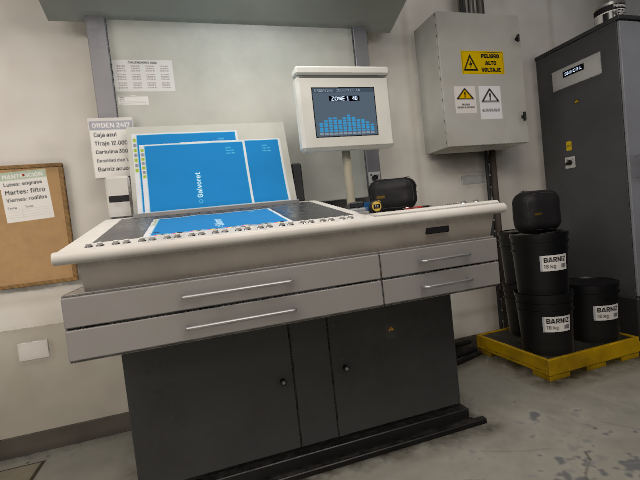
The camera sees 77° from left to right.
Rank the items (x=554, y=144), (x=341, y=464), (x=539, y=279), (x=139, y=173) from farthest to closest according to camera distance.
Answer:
1. (x=554, y=144)
2. (x=539, y=279)
3. (x=139, y=173)
4. (x=341, y=464)

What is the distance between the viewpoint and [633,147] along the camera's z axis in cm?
232.9

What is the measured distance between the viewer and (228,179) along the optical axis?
1.980 m

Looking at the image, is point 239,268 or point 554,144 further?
point 554,144

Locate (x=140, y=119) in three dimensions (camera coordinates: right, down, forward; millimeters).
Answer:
(-902, -605, 2012)

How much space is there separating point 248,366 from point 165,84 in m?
1.464

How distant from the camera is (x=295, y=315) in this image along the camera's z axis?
4.381ft

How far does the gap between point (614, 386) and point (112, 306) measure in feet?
7.563

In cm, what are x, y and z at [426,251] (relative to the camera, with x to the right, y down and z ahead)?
(39.3, 4.2, 147.9)

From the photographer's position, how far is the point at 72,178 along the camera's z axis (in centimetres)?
201.5

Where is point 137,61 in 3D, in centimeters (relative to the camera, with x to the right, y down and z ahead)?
(-91.3, -89.3, 200.4)

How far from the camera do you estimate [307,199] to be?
7.454 ft

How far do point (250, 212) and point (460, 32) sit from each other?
1714 millimetres

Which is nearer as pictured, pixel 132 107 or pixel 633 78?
pixel 132 107

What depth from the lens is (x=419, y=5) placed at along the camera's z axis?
8.459ft

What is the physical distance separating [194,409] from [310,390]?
0.456 m

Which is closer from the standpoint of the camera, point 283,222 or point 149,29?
point 283,222

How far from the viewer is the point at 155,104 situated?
203.1cm

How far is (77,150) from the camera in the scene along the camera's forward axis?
6.626 ft

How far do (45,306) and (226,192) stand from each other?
1.066m

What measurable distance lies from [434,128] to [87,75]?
1943mm

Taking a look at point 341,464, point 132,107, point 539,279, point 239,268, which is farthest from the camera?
point 539,279

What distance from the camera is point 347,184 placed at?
2.049 metres
